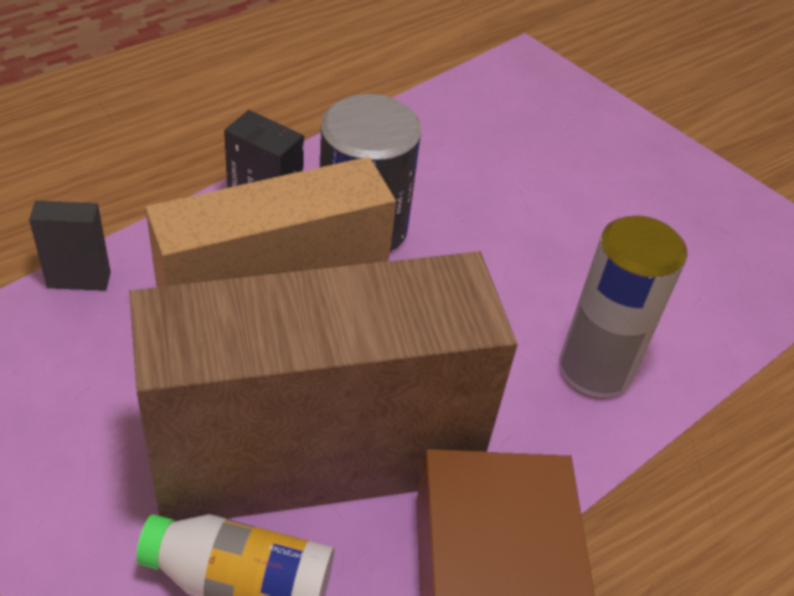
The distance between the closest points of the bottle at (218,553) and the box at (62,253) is 21.4 cm.
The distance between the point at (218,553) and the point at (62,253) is 27.3 cm.
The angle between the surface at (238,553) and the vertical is 80 deg.
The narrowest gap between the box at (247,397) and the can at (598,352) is 8.3 cm.
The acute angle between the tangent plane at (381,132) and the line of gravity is 90 deg.
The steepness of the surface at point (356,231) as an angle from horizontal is 90 deg.
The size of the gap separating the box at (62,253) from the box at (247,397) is 13.8 cm.
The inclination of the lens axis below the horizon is 48 deg.
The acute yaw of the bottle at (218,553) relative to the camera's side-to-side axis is 12 deg.
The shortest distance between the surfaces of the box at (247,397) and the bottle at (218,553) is 0.5 cm.
